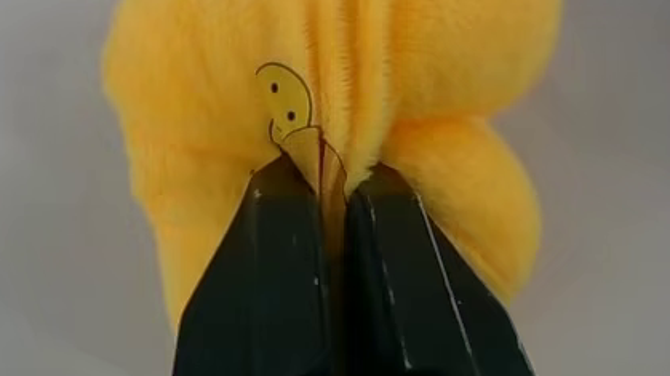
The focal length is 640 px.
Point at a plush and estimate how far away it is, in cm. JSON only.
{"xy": [366, 34], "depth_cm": 8.8}
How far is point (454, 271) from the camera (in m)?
0.068
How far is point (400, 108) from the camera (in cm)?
9.2
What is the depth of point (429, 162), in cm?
9.1
